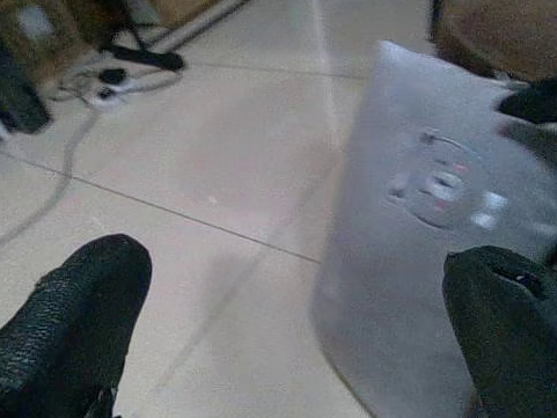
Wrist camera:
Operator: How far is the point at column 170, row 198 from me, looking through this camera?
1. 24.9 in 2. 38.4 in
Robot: 2
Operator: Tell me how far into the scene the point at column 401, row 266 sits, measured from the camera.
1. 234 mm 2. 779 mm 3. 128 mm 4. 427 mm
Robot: 4
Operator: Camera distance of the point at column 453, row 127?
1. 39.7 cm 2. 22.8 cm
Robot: 1
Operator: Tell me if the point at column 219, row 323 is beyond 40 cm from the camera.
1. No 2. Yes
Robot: 2
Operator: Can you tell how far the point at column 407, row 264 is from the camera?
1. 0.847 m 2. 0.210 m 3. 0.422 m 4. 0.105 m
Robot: 3
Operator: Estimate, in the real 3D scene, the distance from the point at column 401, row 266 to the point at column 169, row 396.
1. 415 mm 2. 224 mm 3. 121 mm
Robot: 1
